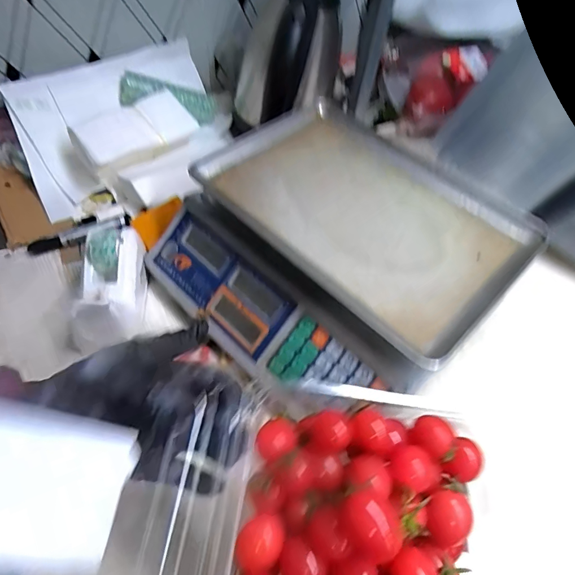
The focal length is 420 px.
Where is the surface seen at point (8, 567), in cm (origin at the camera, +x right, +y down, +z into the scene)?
(-11.8, 11.9, 17.7)

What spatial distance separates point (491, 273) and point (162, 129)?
1.718 feet

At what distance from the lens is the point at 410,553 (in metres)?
0.241

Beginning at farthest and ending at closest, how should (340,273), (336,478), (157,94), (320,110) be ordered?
(157,94)
(320,110)
(340,273)
(336,478)

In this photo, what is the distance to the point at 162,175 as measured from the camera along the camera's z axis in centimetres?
58.7

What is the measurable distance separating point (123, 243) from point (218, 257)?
0.365ft

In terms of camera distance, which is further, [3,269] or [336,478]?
[3,269]

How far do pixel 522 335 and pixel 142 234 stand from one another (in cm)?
52.0

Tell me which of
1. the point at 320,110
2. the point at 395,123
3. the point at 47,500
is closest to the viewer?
the point at 47,500

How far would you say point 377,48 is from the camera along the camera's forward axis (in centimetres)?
61.4

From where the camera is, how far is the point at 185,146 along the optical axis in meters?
0.636

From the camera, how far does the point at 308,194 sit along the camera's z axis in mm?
456

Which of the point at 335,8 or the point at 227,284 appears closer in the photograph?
the point at 227,284

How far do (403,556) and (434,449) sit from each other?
0.063 metres

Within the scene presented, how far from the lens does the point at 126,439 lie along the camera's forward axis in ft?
0.757

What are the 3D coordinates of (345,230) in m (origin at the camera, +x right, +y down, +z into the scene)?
(0.061, -0.060, 0.438)

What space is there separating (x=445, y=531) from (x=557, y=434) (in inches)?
13.77

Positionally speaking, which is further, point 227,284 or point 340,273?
point 227,284

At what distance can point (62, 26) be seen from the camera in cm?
64.9

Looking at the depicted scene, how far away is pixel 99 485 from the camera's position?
213 millimetres

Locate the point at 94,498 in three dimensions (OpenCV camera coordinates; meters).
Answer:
(-0.097, 0.106, 0.210)

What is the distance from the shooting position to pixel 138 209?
1.896 feet

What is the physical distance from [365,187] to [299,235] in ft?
0.365
